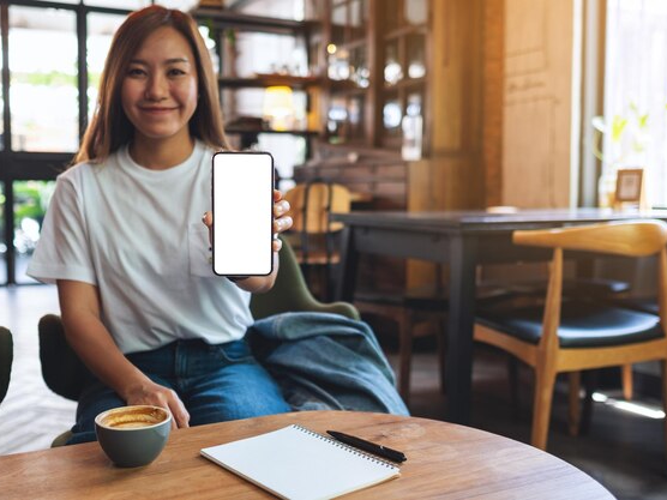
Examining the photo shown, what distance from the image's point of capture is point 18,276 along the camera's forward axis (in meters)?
6.80

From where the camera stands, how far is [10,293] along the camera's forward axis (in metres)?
6.26

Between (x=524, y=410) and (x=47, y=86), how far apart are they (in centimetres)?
572

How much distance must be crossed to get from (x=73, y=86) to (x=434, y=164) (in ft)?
13.7

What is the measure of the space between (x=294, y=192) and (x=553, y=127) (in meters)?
1.57

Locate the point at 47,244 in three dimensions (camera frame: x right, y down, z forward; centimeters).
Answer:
(-55, -1, 136)

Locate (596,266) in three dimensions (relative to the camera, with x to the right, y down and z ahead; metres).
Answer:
(1.32, 0.08, 3.62)

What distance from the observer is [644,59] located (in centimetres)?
348

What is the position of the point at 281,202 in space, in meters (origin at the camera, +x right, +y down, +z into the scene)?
(-0.09, -0.08, 1.18)

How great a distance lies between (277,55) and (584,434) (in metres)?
5.32

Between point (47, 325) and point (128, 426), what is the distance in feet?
2.39

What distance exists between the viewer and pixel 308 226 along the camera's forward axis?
14.5 ft

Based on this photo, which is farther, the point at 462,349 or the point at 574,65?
the point at 574,65

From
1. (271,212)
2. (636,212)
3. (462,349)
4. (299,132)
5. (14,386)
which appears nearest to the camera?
(271,212)

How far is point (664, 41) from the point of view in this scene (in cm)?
337

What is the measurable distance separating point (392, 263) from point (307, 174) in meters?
1.58

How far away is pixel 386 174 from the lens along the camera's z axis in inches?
182

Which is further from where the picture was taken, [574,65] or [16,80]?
[16,80]

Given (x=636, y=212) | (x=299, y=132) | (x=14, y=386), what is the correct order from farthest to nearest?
(x=299, y=132) → (x=14, y=386) → (x=636, y=212)

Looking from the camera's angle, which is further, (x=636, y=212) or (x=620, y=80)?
(x=620, y=80)

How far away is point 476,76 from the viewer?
4.47 metres

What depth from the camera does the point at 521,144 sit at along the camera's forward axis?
407cm

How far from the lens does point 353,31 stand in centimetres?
546
